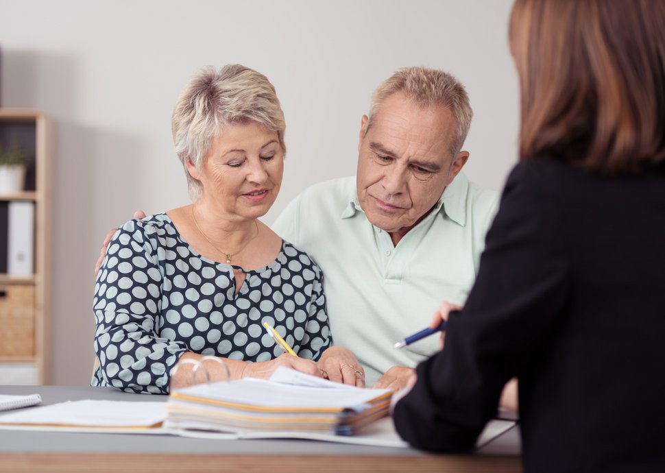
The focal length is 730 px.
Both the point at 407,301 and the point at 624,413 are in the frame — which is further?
the point at 407,301

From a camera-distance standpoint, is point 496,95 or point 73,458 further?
point 496,95

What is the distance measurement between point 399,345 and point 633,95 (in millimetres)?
578

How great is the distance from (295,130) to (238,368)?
112 inches

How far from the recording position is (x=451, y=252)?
208 centimetres

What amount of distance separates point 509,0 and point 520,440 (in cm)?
368

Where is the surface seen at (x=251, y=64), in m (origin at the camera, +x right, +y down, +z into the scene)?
(-0.47, -1.00, 4.23)

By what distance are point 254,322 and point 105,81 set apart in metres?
2.87

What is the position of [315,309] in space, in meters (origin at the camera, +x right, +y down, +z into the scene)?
(-0.05, 0.20, 2.02)

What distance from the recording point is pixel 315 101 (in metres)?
4.24

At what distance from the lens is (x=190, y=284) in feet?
5.92

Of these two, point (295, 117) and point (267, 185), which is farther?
point (295, 117)

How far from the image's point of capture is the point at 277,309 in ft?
6.30

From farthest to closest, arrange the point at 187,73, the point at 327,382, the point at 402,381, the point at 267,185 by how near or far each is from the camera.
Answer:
the point at 187,73, the point at 267,185, the point at 402,381, the point at 327,382

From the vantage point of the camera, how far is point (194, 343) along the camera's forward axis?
1788 millimetres

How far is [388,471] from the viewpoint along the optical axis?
0.98m

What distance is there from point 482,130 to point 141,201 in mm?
2033

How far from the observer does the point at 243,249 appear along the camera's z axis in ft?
6.44

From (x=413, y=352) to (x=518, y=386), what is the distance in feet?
3.55

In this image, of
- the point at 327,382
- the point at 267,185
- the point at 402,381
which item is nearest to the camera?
the point at 327,382

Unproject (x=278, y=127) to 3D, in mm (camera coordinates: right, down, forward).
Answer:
(-138, -280, 1870)

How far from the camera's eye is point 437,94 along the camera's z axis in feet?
6.61

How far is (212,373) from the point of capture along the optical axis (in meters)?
1.56
